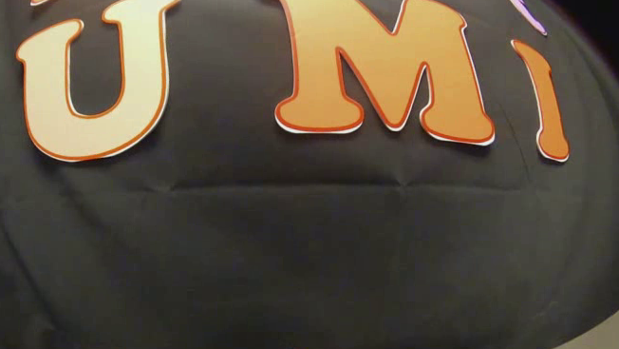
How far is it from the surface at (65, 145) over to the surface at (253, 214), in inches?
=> 12.9 inches.
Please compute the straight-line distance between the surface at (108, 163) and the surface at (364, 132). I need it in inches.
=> 14.9 inches.
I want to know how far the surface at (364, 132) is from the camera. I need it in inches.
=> 17.4 inches.
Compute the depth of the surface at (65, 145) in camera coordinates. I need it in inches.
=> 14.5 inches.
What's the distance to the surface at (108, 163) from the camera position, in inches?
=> 15.1 inches.
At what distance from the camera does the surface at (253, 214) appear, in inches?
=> 16.5 inches.
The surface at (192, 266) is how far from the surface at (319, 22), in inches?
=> 19.0 inches.
